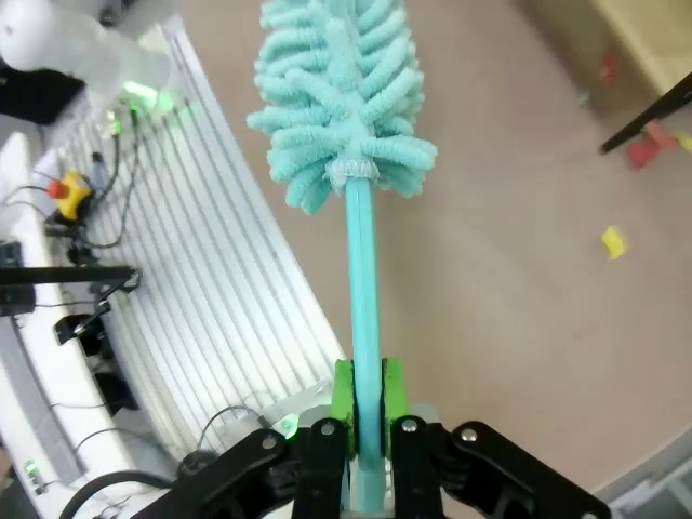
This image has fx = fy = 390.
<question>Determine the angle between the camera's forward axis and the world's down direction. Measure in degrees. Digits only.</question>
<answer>14</answer>
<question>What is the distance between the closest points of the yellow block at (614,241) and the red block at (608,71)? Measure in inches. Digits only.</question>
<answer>7.1</answer>
